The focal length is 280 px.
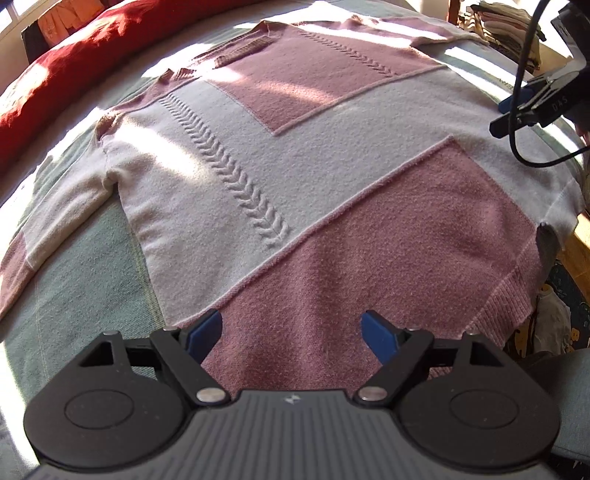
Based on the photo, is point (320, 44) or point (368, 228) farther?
point (320, 44)

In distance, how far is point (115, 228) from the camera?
0.223 metres

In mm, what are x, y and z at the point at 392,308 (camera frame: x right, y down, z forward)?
(65, 39, 165)

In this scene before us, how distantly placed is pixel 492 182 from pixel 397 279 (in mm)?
146

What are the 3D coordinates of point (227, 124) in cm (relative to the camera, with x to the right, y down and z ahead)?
(-6.4, -12.5, 25.3)

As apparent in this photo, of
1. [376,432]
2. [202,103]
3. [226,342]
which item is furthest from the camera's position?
[202,103]

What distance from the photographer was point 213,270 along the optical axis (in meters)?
0.190

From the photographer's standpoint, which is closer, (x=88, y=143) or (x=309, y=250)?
(x=309, y=250)

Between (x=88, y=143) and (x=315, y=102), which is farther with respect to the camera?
(x=88, y=143)

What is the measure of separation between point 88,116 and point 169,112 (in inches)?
10.23

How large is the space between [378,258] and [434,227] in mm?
52

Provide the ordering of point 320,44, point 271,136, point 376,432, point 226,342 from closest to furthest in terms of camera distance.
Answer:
point 376,432 → point 226,342 → point 271,136 → point 320,44

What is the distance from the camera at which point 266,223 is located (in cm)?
20.1

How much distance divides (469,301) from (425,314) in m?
0.037

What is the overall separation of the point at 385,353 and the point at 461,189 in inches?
6.54

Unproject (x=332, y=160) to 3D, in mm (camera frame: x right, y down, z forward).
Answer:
(34, -73, 218)

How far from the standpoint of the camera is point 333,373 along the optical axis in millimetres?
151

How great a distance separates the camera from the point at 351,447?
42mm

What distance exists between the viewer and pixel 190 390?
6.0 cm

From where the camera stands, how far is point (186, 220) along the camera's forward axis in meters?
0.210

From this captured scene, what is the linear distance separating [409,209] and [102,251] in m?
0.269

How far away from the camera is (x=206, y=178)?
0.226 meters

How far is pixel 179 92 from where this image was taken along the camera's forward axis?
12.21 inches
